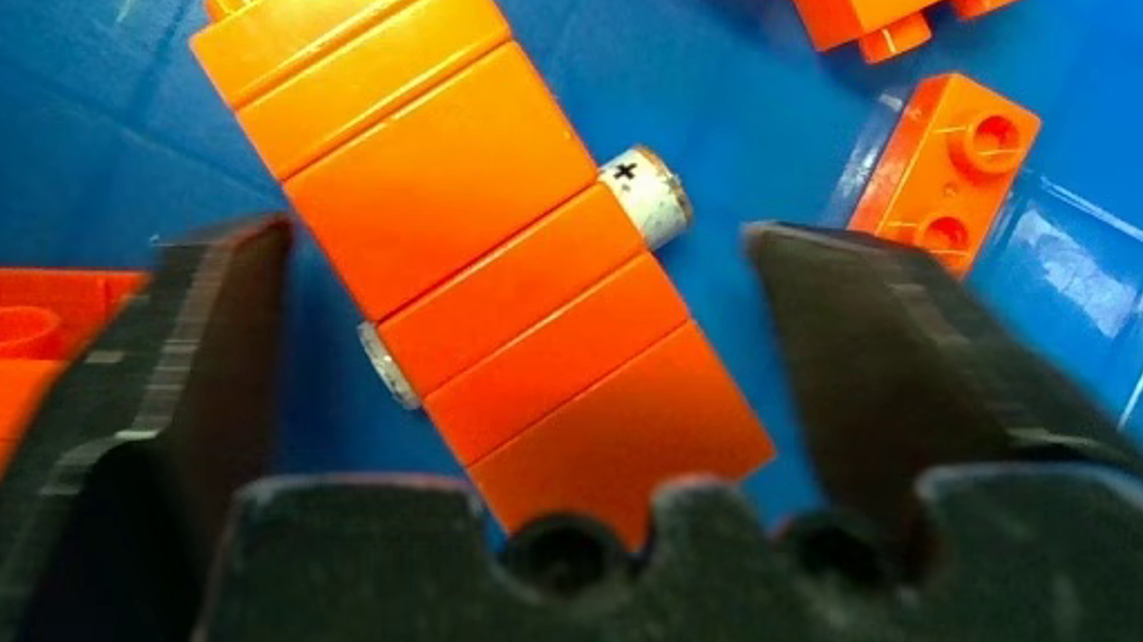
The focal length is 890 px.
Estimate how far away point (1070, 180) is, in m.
0.130
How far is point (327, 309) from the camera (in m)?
0.119
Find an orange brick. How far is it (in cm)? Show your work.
Pixel: (956, 150)
Edges: (888, 142), (1002, 199)
Size in the image = sqrt((1002 - 888)^2 + (199 - 142)^2) = 127 px
Real size: about 1.7 cm
Distance = focal length * real size / size in the image = 890 * 1.7 / 127 = 11.9 cm
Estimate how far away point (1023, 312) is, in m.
0.131
